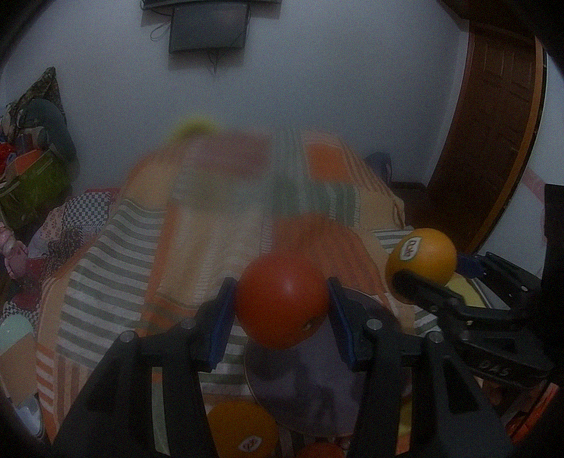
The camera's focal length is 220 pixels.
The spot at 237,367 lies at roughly 19 centimetres from the camera.
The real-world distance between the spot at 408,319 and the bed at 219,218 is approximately 35 centimetres.
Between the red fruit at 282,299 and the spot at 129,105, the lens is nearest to the red fruit at 282,299.
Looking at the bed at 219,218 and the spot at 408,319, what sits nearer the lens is the spot at 408,319.
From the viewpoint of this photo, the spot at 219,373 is 18 centimetres away.
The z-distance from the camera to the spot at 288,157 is 52 centimetres.
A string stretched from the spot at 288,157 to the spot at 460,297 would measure 49 centimetres.
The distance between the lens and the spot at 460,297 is 9 centimetres.
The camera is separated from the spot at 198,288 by 27 centimetres.
